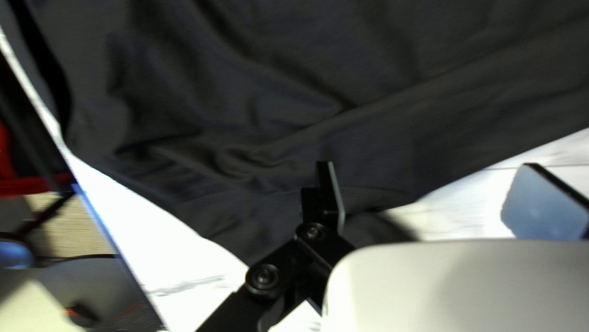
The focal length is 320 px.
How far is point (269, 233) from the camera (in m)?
0.31
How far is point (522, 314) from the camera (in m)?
0.06
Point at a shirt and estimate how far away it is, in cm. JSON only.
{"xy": [275, 92], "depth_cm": 24.7}
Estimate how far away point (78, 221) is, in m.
1.96
